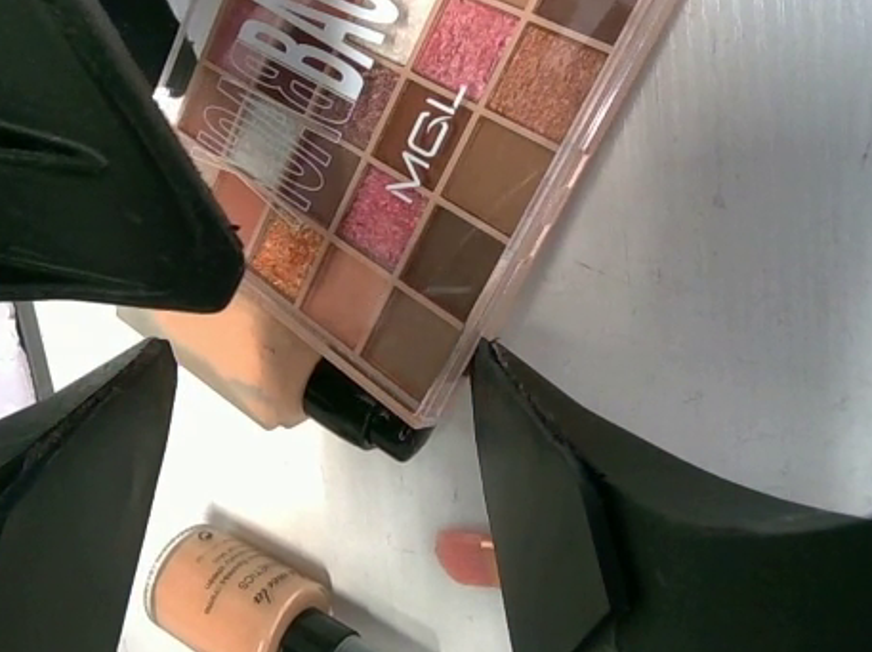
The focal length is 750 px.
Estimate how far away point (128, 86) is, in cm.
10.1
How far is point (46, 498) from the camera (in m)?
0.089
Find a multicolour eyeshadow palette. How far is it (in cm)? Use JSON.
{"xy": [426, 29], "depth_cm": 15.0}
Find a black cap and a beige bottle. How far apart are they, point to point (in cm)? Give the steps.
Black cap: pixel (338, 405), depth ~ 18.3 cm
Beige bottle: pixel (241, 607), depth ~ 22.6 cm
Difference across the image ~ 7.6 cm
Depth difference = 22.6 - 18.3 = 4.3 cm
Distance = sqrt(difference across the image**2 + depth difference**2) = sqrt(7.6**2 + 4.3**2) = 8.7 cm
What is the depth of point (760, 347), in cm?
14.6
